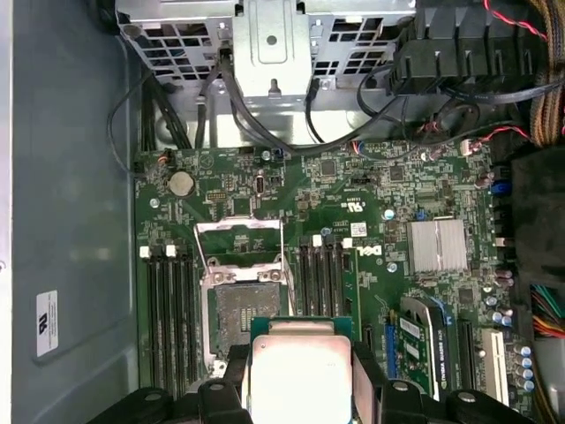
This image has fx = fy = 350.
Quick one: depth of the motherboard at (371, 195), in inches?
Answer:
around 11.6 in
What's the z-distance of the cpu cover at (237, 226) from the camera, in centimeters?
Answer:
around 29.1 cm
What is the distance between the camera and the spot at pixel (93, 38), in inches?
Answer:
around 9.3 in
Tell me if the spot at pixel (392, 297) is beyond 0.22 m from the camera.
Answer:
yes
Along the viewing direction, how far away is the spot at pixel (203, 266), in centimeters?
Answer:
around 28.7 cm
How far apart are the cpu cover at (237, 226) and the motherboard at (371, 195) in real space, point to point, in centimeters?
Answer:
around 11.5 cm
